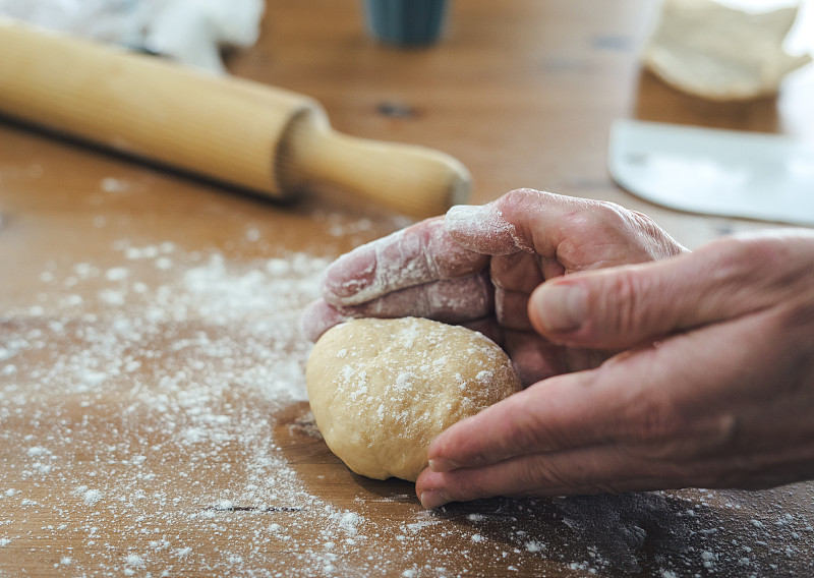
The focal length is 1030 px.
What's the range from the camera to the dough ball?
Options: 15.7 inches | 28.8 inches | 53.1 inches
15.7 inches

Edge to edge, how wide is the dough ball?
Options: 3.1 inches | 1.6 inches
3.1 inches

